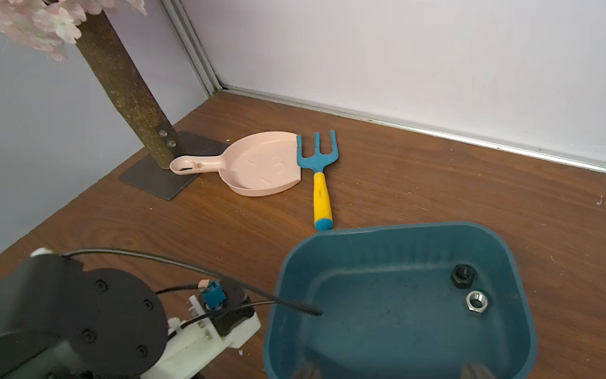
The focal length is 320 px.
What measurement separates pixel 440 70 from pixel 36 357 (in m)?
0.529

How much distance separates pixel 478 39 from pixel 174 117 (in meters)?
0.664

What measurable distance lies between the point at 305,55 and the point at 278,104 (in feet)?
0.529

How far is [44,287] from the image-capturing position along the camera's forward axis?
0.618ft

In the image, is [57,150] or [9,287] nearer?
[9,287]

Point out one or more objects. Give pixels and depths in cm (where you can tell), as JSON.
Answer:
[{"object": "thin black cable", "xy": [287, 303]}, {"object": "blossom tree", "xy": [123, 85], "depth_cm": 57.5}, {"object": "blue rake", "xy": [321, 184], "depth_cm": 51.5}, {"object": "pink dustpan", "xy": [264, 169], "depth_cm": 60.5}]

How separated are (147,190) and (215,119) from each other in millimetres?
218

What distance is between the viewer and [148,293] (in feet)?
0.710

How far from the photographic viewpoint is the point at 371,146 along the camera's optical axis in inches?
23.14

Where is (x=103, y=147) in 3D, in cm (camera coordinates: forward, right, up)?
(73.0, -36.9, 7.3)

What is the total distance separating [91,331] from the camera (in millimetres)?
189

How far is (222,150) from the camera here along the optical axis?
0.674 metres

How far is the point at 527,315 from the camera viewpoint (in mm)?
247

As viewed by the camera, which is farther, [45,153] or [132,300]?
[45,153]

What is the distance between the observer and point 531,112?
429 millimetres

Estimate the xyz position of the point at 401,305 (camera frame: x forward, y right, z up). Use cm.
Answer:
(35.6, 11.8, -12.8)

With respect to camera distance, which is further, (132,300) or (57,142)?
(57,142)

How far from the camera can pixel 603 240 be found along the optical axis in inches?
12.86
